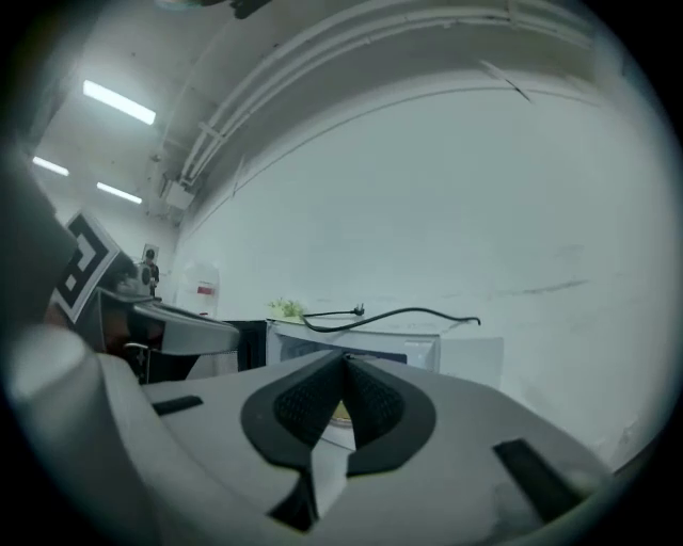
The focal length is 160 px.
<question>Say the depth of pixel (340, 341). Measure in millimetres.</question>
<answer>267 mm or so.</answer>
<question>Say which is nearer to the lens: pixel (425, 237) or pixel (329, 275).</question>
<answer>Pixel (425, 237) is the nearer one.</answer>
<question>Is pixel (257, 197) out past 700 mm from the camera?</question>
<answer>Yes</answer>
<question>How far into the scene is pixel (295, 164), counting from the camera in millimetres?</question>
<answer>Estimated at 1062 mm.</answer>
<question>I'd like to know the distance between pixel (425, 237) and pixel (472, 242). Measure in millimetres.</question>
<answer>Looks like 163 mm.</answer>
